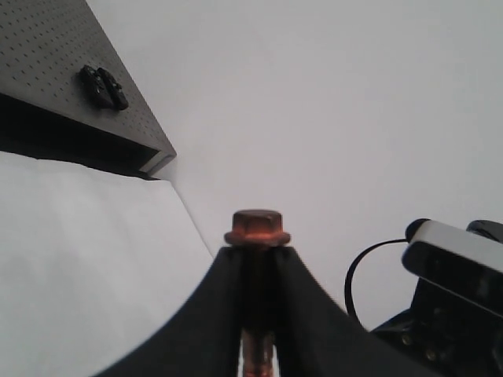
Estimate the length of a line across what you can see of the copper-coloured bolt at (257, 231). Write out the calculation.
Actual size ~ 1.0 cm
Edge pixels: (257, 244), (258, 210)
Apparent size = sqrt((258 - 257)**2 + (244 - 210)**2) = 34 px
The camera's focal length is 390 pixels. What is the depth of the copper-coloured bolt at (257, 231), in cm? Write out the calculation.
Distance from the camera = focal length * actual size / apparent size = 390 * 1.0 / 34 = 11.5 cm
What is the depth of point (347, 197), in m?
0.753
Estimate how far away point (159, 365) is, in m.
0.061
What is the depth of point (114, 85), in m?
0.753
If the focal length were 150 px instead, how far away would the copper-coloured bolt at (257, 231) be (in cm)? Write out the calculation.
Distance from the camera = focal length * actual size / apparent size = 150 * 1.0 / 34 = 4.4 cm
